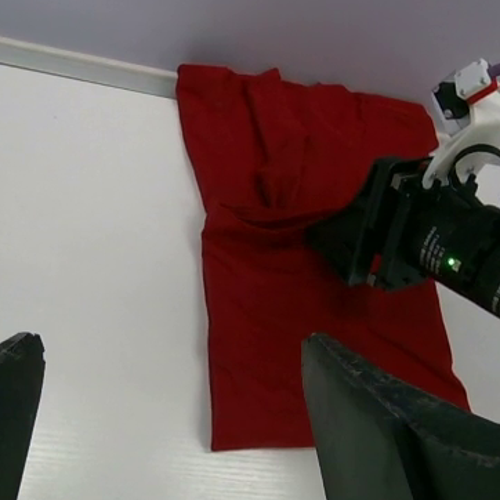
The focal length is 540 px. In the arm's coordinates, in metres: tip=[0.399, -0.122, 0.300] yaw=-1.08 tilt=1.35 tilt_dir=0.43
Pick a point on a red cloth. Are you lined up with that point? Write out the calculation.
Red cloth: pixel (281, 151)
Spot straight below the gripper: (93, 468)
Gap right in the image ≈ 0.159 m
Gap up in the image ≈ 0.298 m
Image right, in the arm's axes = (cos(yaw), sin(yaw)) = (cos(-1.08), sin(-1.08)) = (0.471, -0.882)
Image up, in the arm's axes = (-sin(yaw), cos(yaw)) = (0.882, 0.471)
Move = gap right × image right + gap up × image up = 0.159 × (0.471, -0.882) + 0.298 × (0.882, 0.471) = (0.338, 0.000) m
New position = tip + move = (0.399, -0.122) + (0.338, 0.000) = (0.737, -0.122) m
Distance to move = √(0.338² + 0.000²) = 0.338 m
Lined up (within 0.02 m)? 0.338 ≥ 0.02, so no
